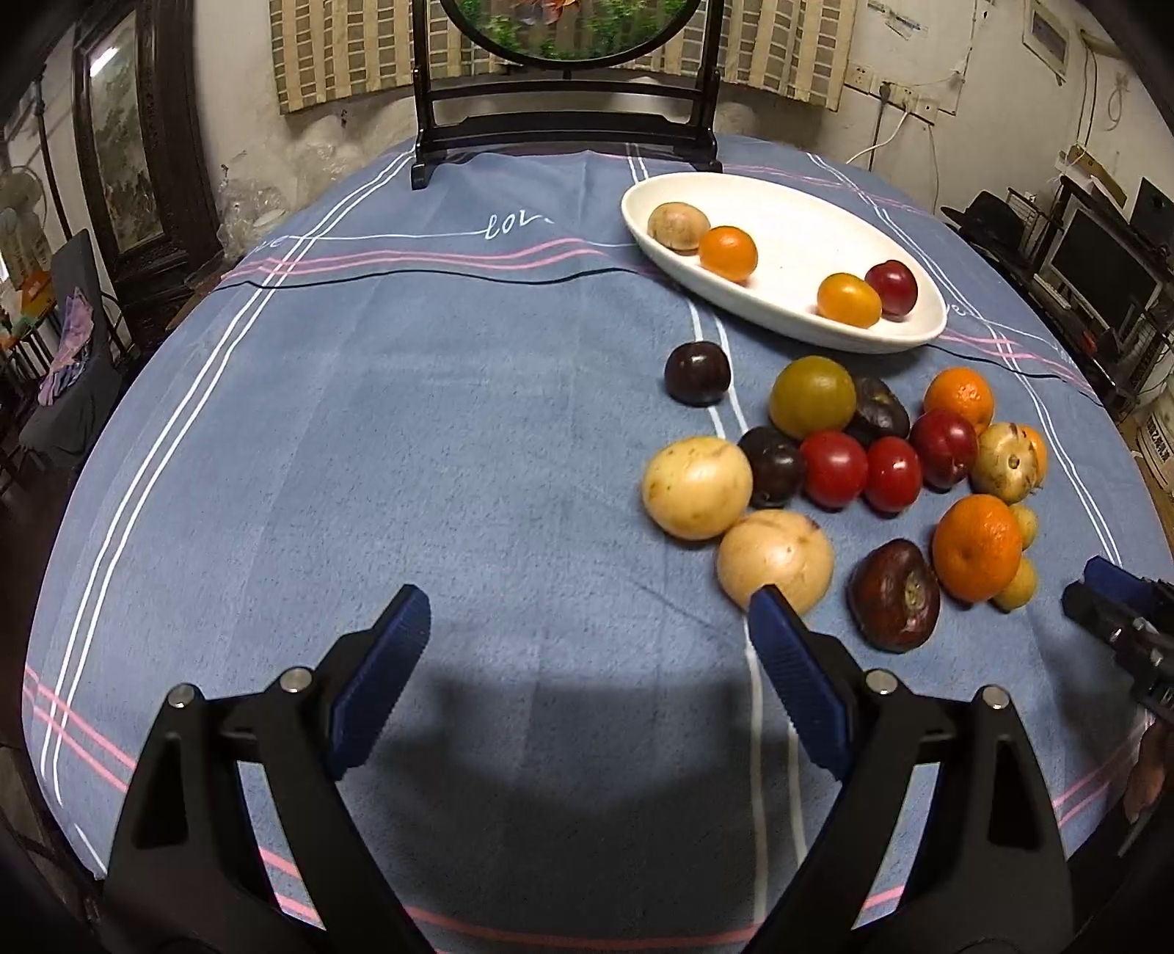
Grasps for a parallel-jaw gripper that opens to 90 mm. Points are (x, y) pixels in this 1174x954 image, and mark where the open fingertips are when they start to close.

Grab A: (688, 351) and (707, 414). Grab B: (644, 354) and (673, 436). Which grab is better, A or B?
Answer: A

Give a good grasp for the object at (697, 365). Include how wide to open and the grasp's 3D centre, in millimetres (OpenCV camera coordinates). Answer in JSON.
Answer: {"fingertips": [[675, 345], [707, 422]], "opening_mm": 52, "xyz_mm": [48, -40, 204]}

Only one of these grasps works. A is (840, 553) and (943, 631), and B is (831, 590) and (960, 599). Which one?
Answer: A

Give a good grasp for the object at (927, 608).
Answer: [[855, 546], [930, 653]]

